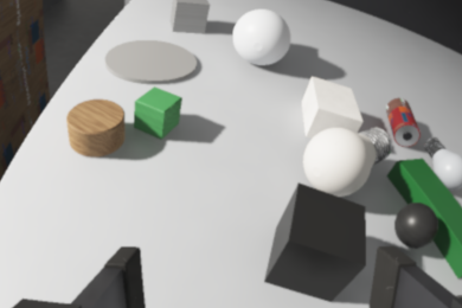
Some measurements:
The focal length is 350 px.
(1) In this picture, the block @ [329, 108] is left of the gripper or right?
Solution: right
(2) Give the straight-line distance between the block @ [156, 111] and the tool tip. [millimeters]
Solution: 142 millimeters
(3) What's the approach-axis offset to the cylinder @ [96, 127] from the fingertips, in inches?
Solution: 3.6 inches
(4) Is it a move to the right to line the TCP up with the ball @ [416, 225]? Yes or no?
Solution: yes
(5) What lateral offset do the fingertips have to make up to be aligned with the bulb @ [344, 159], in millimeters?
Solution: 56 millimeters right
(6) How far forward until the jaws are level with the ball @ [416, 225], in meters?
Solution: 0.077 meters
